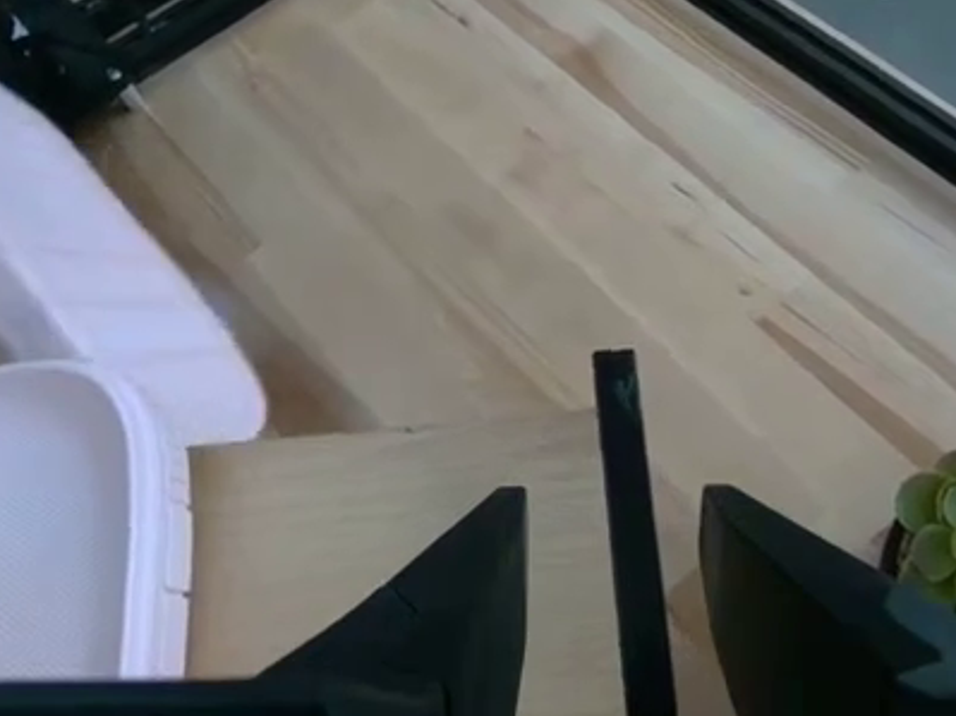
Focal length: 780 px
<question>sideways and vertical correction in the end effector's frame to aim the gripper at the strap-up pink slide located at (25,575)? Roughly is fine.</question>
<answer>Left by 15 centimeters; down by 6 centimeters.</answer>
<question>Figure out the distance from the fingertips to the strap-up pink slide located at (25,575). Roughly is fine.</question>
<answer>17 centimeters.</answer>
